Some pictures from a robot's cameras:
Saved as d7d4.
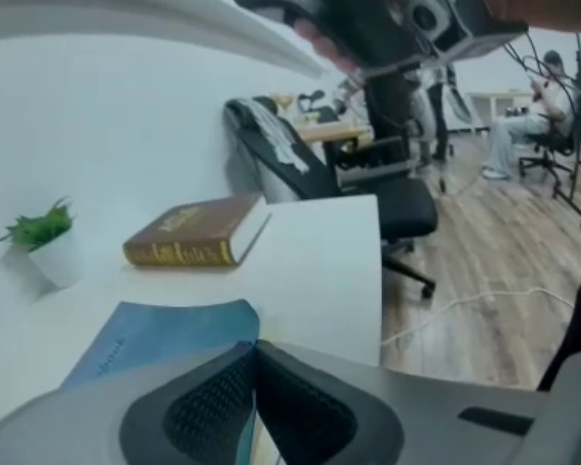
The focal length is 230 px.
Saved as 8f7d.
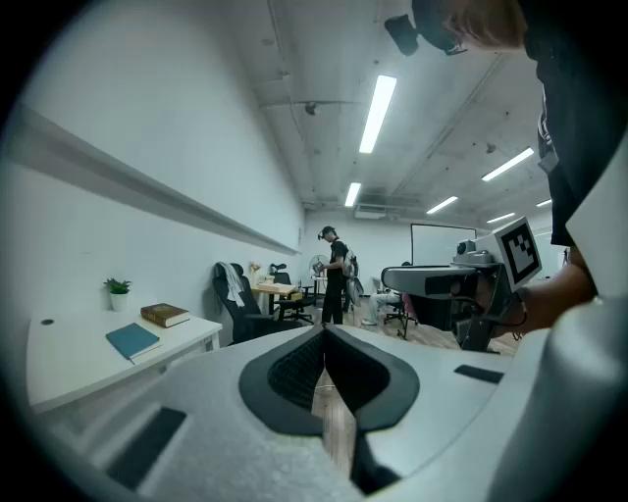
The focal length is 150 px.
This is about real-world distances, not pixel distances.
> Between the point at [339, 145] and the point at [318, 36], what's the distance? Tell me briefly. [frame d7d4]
Roughly 72.9 inches.
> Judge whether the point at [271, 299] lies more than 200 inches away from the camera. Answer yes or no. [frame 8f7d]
no
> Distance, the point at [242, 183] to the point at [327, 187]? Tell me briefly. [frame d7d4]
Around 17.3 inches, point to point.
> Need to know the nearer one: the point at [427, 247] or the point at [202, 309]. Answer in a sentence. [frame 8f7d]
The point at [202, 309] is nearer.
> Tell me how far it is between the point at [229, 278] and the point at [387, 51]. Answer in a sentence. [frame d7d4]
It's about 11.2 inches.
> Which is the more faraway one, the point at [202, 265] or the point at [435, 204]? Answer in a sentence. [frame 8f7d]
The point at [435, 204] sits farther back.
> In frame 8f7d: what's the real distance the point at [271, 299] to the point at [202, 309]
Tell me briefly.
About 41.3 inches, straight-line.
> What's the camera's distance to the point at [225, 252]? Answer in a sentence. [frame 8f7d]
The camera is 58.6 inches from the point at [225, 252].
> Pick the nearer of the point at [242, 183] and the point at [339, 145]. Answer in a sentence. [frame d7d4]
The point at [242, 183] is closest.
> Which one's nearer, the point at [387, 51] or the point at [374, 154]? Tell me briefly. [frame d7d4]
Going with the point at [387, 51].
